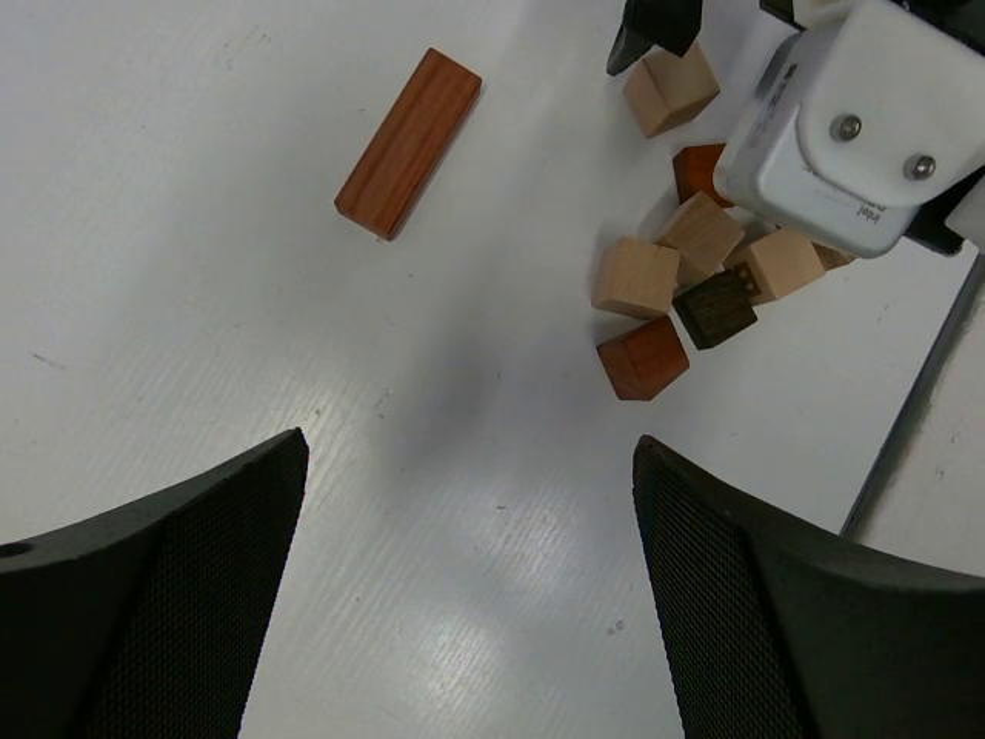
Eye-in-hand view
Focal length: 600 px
Measure the gap from the fingertips to the dark block at column 716, row 311.
1: 0.389 m 2: 0.192 m

2

